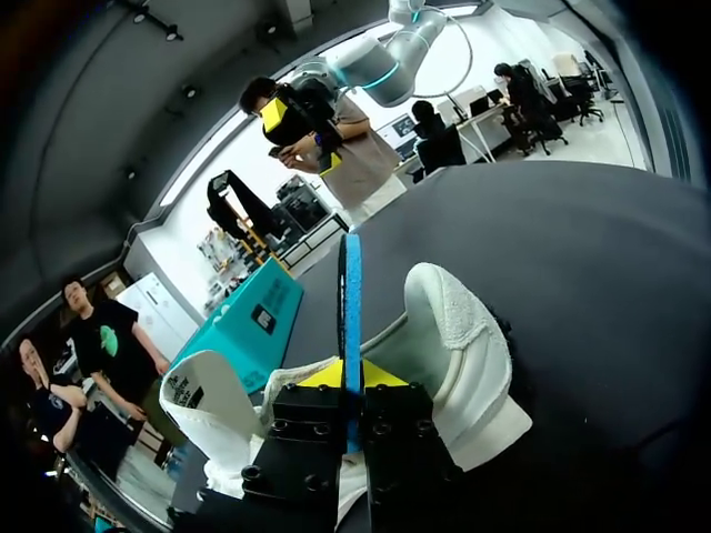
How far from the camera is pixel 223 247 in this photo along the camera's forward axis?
300.6 centimetres

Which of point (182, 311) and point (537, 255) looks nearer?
point (537, 255)

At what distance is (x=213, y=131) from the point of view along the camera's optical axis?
214.4 cm

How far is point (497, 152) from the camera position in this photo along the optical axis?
2728mm

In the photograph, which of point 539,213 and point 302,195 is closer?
point 539,213

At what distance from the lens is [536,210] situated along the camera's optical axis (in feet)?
0.81

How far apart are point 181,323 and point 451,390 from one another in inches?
133.52

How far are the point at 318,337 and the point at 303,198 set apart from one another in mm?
2385

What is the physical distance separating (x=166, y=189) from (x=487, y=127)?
462.7 cm

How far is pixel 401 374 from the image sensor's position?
5.31 inches

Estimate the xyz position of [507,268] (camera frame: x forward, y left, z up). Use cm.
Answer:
(22.1, -17.0, 0.4)

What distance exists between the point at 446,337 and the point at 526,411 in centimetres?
10.3

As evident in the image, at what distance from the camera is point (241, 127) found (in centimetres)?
249.4

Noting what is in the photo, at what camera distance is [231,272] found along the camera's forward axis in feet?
10.10

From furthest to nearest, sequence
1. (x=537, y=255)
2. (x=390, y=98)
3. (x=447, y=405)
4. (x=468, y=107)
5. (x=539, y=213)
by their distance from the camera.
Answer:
1. (x=468, y=107)
2. (x=390, y=98)
3. (x=539, y=213)
4. (x=537, y=255)
5. (x=447, y=405)

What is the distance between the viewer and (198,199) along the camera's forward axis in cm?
278.6

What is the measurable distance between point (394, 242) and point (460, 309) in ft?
1.43

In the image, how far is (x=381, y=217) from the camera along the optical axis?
31.46 inches

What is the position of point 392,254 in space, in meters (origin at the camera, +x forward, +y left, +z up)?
(0.468, -0.078, 0.035)

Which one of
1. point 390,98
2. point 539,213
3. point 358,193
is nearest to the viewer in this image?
point 539,213

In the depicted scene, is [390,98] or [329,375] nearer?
[329,375]

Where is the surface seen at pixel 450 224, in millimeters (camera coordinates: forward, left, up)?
(398, -176, 86)

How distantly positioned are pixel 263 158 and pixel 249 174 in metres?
0.30
